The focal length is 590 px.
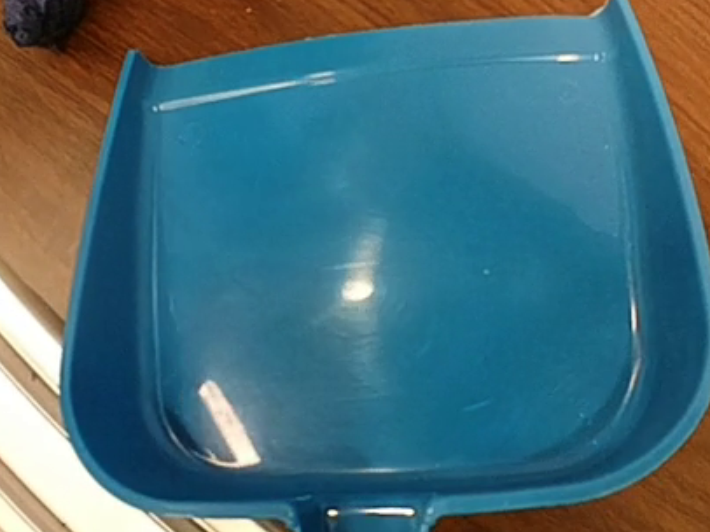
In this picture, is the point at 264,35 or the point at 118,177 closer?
the point at 118,177

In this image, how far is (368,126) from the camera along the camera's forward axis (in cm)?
12.4

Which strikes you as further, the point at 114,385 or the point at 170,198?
the point at 170,198

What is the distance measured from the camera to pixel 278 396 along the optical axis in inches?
4.36

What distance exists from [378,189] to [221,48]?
0.212ft

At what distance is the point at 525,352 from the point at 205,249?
68 mm

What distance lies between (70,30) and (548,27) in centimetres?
13.0

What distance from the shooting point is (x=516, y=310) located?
10.8 centimetres

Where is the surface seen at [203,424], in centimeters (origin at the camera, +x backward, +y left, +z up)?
(-11.1, 3.0, -3.1)

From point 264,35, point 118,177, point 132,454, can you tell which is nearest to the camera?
point 132,454

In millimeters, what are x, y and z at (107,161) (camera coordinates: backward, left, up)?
(-119, 53, 23)

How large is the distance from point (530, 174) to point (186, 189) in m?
0.07

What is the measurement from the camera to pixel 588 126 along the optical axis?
0.12m

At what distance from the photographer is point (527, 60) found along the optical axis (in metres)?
0.12

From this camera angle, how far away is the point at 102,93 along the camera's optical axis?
0.485ft

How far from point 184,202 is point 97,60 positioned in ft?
0.20

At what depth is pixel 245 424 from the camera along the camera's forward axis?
4.33 inches

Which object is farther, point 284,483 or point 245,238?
point 245,238

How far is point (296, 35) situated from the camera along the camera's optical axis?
14.7 cm

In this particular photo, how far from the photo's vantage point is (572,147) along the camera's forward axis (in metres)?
0.12

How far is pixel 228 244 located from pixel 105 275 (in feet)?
0.09

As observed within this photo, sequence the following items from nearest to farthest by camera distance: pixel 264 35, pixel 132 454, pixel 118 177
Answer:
pixel 132 454 < pixel 118 177 < pixel 264 35

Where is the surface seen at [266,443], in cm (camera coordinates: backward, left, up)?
(-10.8, 1.7, -3.4)
